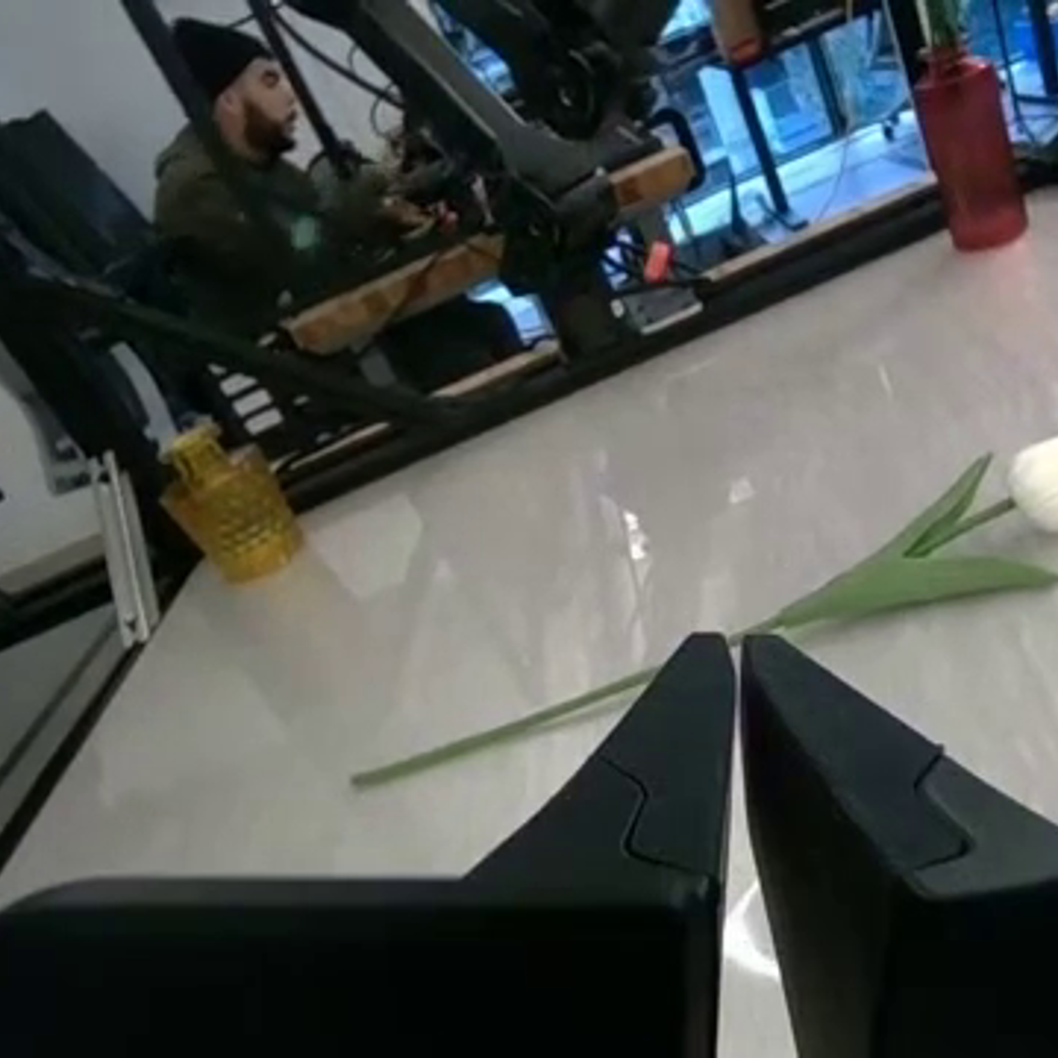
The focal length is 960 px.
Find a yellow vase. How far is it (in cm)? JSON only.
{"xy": [227, 501], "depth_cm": 63.7}
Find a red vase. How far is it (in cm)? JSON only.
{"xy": [956, 89], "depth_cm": 59.6}
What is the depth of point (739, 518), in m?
0.469
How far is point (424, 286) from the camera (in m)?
1.692
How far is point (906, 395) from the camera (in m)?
0.513
